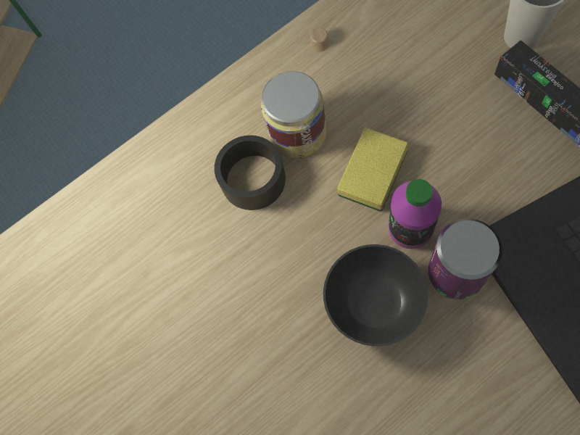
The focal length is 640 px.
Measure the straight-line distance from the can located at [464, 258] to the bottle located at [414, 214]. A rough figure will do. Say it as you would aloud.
Eight centimetres
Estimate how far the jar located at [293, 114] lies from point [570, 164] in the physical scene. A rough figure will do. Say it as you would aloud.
Thirty-nine centimetres
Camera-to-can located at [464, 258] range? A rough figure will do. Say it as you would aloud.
Seventy-three centimetres
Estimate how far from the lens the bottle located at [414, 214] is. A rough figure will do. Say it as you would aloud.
Seventy-six centimetres
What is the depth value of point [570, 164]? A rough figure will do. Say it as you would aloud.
Eighty-seven centimetres
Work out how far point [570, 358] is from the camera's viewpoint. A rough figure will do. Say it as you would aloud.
Seventy-seven centimetres
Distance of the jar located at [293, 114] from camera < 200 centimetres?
Yep
